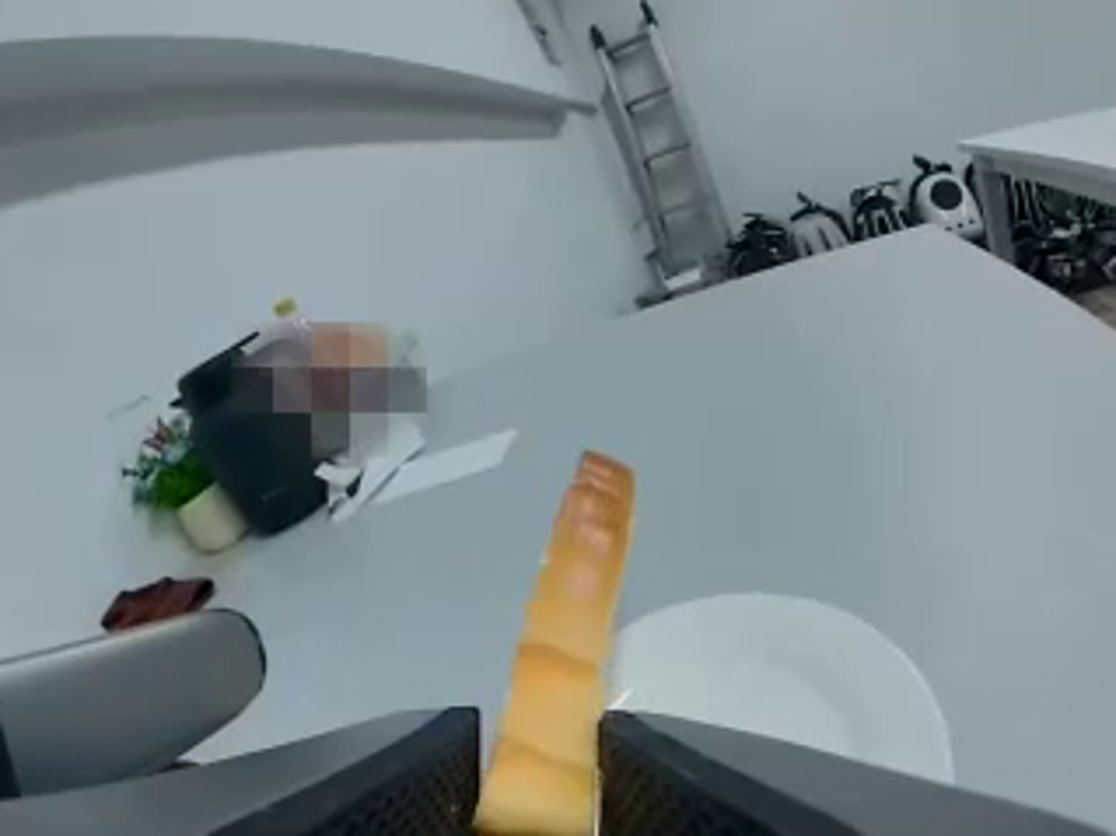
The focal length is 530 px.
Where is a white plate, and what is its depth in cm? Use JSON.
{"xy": [785, 690], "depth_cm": 16.5}
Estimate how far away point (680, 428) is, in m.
0.383
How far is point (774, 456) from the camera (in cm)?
30.0
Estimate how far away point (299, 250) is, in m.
0.929
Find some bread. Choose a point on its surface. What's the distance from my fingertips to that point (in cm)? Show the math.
Where the fingertips would meet: at (508, 687), depth: about 10.7 cm
Bread: at (558, 606), depth: about 12.2 cm
Forward = object depth - fingertip depth = 12.2 - 10.7 = 1.5 cm
Right of the fingertips: about 1.1 cm
Down from the fingertips: about -1.3 cm
Straight-line distance = sqrt(forward^2 + right^2 + down^2) = sqrt(1.5^2 + 1.1^2 + (-1.3)^2) = 2.3 cm
